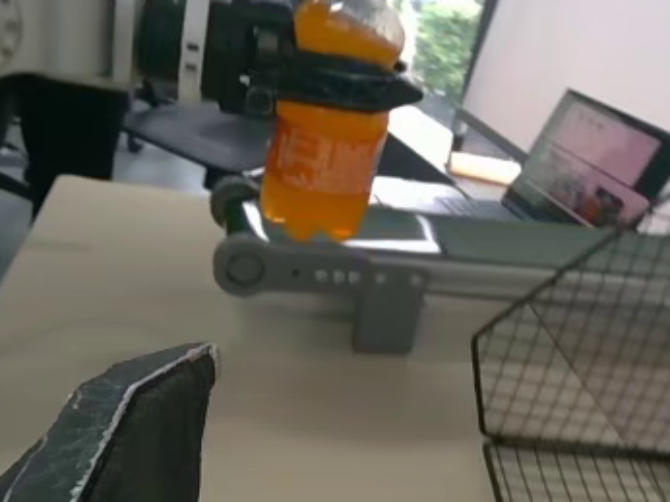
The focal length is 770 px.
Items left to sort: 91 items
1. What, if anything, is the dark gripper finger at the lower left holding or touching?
Nothing
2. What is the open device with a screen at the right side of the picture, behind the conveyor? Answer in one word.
Laptop
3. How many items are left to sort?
91 items
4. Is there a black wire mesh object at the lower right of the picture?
Yes, a black wire mesh object is at the lower right.
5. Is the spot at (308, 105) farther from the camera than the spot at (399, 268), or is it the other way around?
the spot at (399, 268)
